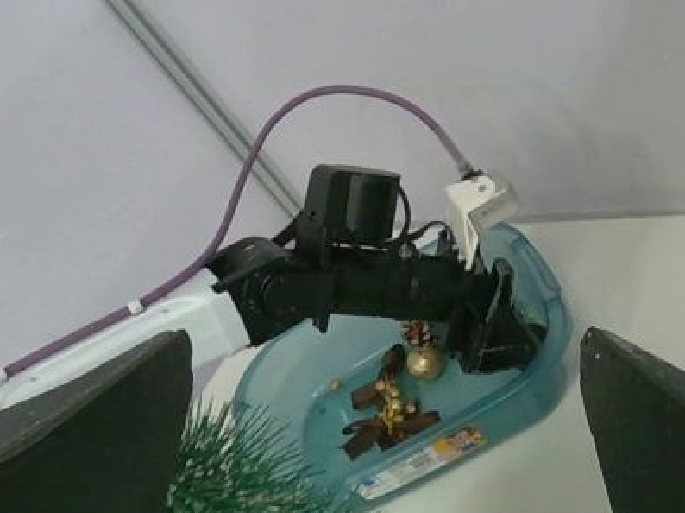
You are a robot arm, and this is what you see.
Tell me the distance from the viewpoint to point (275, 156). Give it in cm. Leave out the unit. 103.9
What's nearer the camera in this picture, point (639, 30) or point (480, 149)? point (639, 30)
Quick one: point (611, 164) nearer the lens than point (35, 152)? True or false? true
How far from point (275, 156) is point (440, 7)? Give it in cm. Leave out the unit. 43.4
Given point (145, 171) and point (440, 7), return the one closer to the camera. point (440, 7)
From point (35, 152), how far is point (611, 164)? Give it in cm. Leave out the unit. 68.6
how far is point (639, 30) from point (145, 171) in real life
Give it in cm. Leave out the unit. 65.8
